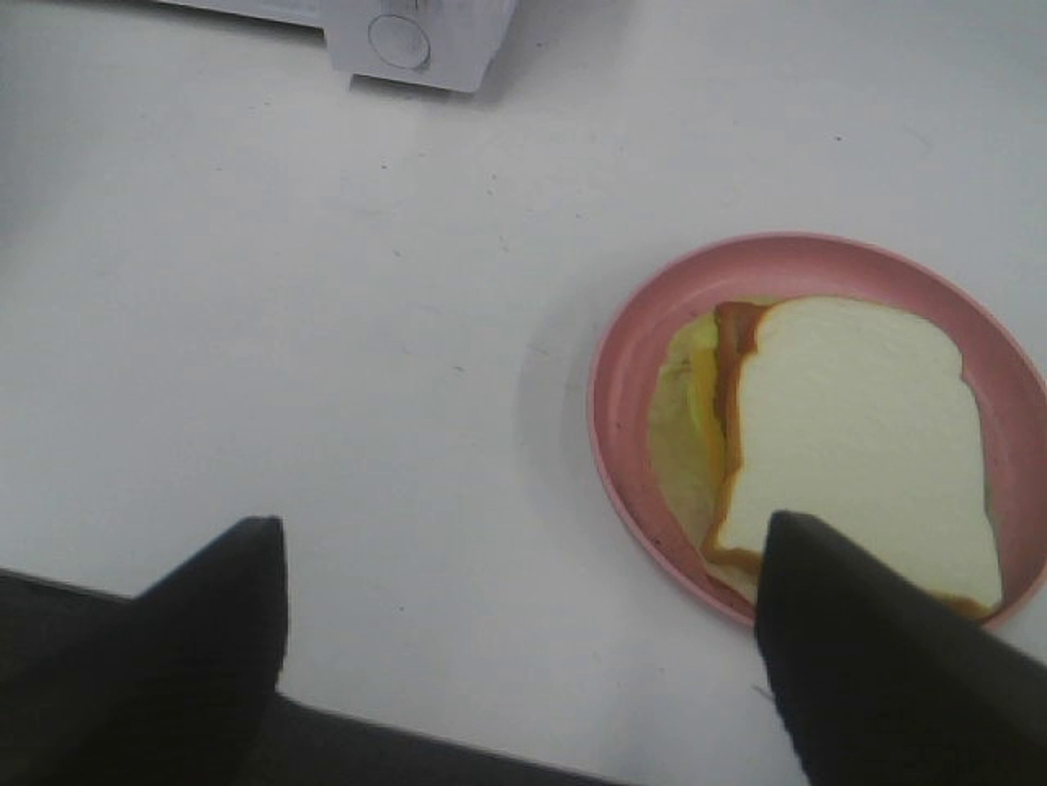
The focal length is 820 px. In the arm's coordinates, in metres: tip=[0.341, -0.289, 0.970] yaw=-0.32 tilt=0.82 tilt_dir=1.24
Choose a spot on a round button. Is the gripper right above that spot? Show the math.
Round button: pixel (398, 40)
Spot straight below the gripper: (501, 695)
Error right in the image ≈ -0.062 m
Error up in the image ≈ 0.345 m
Image right, in the arm's axes = (cos(yaw), sin(yaw)) = (cos(-0.32), sin(-0.32)) = (0.949, -0.315)
Image up, in the arm's axes = (-sin(yaw), cos(yaw)) = (0.315, 0.949)
Move = error right × image right + error up × image up = -0.062 × (0.949, -0.315) + 0.345 × (0.315, 0.949) = (0.050, 0.347) m
Target = tip + move = (0.341, -0.289) + (0.050, 0.347) = (0.391, 0.058) m
Distance to move = √(0.050² + 0.347²) = 0.351 m
Lined up (within 0.02 m)? 0.351 ≥ 0.02, so no
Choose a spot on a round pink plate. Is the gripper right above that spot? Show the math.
Round pink plate: pixel (761, 266)
Spot straight below the gripper: (501, 695)
Error right in the image ≈ 0.133 m
Error up in the image ≈ 0.206 m
Image right, in the arm's axes = (cos(yaw), sin(yaw)) = (cos(-0.32), sin(-0.32)) = (0.949, -0.315)
Image up, in the arm's axes = (-sin(yaw), cos(yaw)) = (0.315, 0.949)
Move = error right × image right + error up × image up = 0.133 × (0.949, -0.315) + 0.206 × (0.315, 0.949) = (0.191, 0.154) m
Target = tip + move = (0.341, -0.289) + (0.191, 0.154) = (0.532, -0.135) m
Distance to move = √(0.191² + 0.154²) = 0.245 m
Lined up (within 0.02 m)? 0.245 ≥ 0.02, so no
